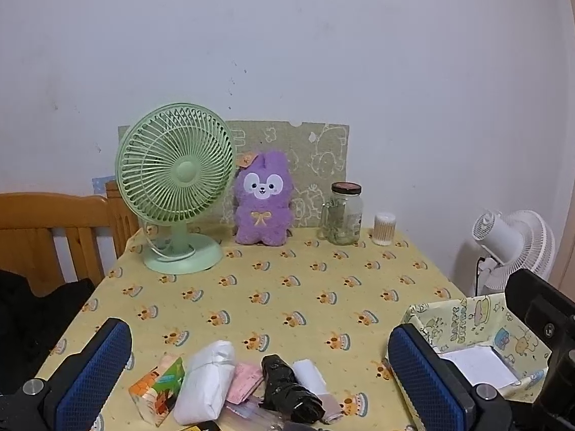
Against the green fan, is the purple plush positioned right or left in this shot?
A. right
B. left
Answer:
A. right
Is the purple plush farther from the camera or closer to it than the green fan?
A. farther
B. closer
Answer:
A. farther
Given a 20 centimeters finger opening, is the purple plush too wide?
A. No
B. Yes
Answer:
A. No
